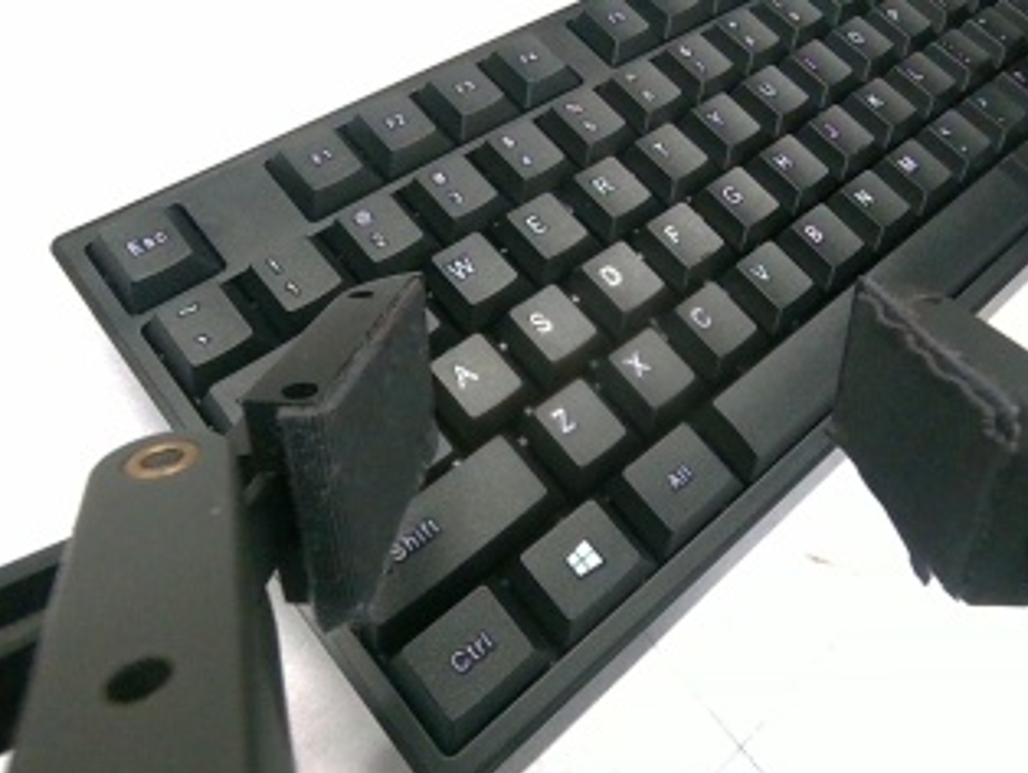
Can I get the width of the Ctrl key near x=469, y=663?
I'd put it at 2.0 centimetres.
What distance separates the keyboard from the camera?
Close to 16.3 centimetres.
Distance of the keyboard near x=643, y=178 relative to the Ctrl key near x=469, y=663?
Looks like 11.0 centimetres.
